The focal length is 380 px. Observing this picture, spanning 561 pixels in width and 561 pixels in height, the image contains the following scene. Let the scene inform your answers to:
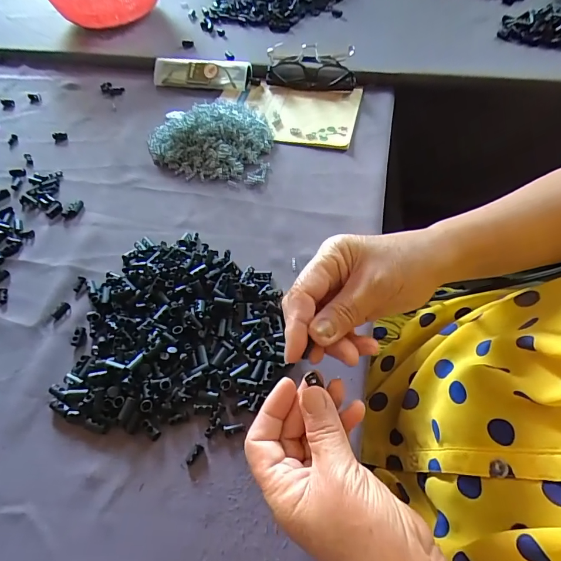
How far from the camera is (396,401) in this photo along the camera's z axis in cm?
37.0

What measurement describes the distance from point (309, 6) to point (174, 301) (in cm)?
63.5

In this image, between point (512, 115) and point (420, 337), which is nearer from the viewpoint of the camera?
point (420, 337)

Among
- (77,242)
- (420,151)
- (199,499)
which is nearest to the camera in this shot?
(199,499)

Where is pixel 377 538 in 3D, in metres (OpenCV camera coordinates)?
(0.049, 0.130, 0.191)

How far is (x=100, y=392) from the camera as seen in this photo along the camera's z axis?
0.317 m

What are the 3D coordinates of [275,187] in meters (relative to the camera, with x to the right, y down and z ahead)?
(-0.006, -0.115, 0.467)

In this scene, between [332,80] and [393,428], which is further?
[332,80]

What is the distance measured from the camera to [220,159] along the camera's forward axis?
0.485m

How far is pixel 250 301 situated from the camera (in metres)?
0.367

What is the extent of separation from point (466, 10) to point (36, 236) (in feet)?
2.583

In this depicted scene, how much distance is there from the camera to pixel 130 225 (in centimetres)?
44.3

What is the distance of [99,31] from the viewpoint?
0.689 metres

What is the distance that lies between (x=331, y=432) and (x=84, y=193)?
16.66 inches

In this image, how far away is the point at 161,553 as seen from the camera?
26.7 cm

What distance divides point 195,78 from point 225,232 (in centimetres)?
31.8

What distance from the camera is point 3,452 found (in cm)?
31.1

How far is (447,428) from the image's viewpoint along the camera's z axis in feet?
0.993

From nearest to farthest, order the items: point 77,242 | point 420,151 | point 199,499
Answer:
point 199,499, point 77,242, point 420,151

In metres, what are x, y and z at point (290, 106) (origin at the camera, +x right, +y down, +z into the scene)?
(0.014, -0.256, 0.558)

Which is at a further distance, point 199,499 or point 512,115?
point 512,115

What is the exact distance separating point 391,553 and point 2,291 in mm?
425

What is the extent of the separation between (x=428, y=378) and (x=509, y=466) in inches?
4.11
